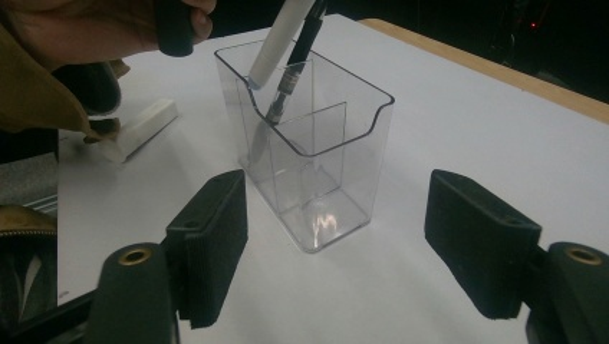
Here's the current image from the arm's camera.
the small white block near [135, 129] depth (from camera) = 296 millimetres.
measured depth of the white pen near [277, 43] = 179 millimetres.
depth reading for the black pen near [302, 43] = 220 millimetres.
depth to the container near [338, 164] = 170 millimetres.
3D distance between the small white block near [135, 129] and the white pen near [277, 43] = 190 millimetres.
point [187, 182] z-depth = 270 millimetres.
3D distance between point [361, 175] and the container near [338, 164] = 25 millimetres.
